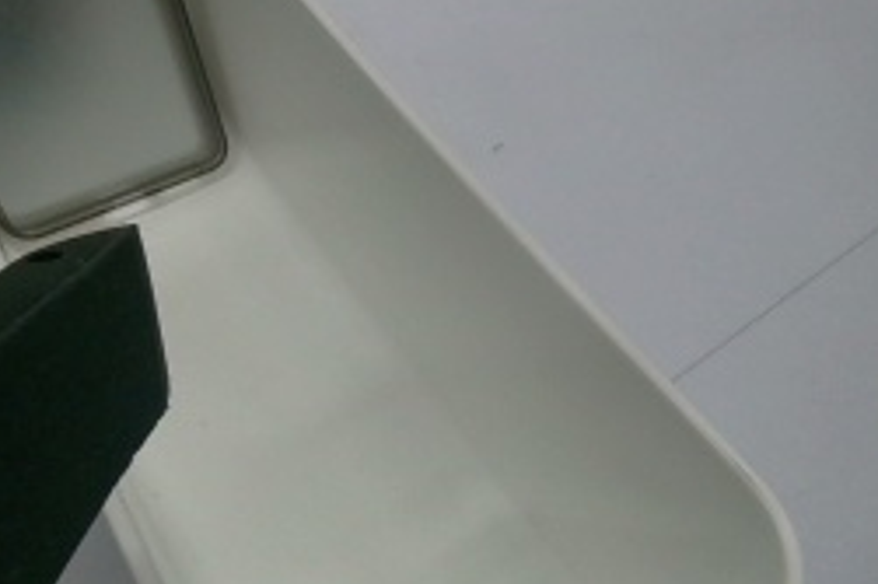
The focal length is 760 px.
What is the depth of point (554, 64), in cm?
35.0
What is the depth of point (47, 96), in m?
0.238
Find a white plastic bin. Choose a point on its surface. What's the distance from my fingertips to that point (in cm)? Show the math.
Where the fingertips would meet: pixel (523, 285), depth ≈ 10.8 cm
White plastic bin: pixel (456, 543), depth ≈ 21.6 cm
Forward = object depth - fingertip depth = 21.6 - 10.8 = 10.8 cm
Right of the fingertips ≈ -1.4 cm
Down from the fingertips ≈ 6.9 cm
Distance = √(forward² + right² + down²) = √(10.8² + (-1.4)² + 6.9²) = 12.9 cm
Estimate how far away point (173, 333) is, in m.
0.239
